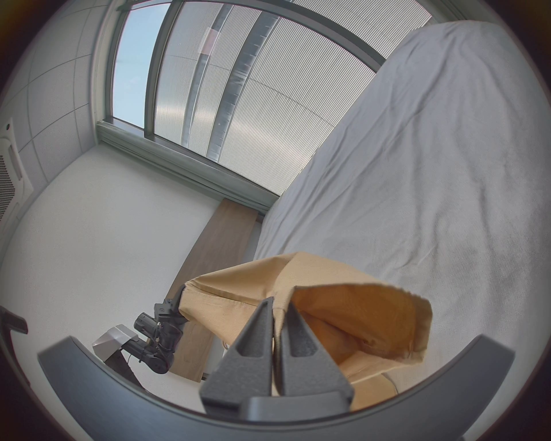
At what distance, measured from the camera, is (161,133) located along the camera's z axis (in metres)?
1.240

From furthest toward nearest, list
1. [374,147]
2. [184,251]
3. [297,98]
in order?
[184,251] → [297,98] → [374,147]

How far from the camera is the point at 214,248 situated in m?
1.150

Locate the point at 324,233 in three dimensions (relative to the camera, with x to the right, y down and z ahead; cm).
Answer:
(15.8, 4.0, 45.8)

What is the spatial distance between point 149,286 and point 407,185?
137.9cm

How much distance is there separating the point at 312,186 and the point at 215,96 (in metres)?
1.104

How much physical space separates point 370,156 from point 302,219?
1.242ft

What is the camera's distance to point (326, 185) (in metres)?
0.592

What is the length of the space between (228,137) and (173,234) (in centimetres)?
97.4

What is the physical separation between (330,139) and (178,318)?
3.576 feet

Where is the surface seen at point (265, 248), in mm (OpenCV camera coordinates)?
(-66, 183, 995)

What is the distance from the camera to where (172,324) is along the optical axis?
27.5 cm

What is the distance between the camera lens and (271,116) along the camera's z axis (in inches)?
40.00

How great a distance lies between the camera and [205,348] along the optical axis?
69.3 cm

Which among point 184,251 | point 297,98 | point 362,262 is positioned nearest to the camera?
point 362,262

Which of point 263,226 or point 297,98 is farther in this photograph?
point 263,226

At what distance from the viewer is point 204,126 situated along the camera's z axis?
3.773 ft

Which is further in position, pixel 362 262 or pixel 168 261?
pixel 168 261

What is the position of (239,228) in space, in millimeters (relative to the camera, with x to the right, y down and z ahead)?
(-331, 73, 1359)

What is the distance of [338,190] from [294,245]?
28.4cm

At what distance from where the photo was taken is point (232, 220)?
1.384 m

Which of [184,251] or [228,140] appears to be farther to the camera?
[228,140]

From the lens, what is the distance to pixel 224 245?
1201 mm
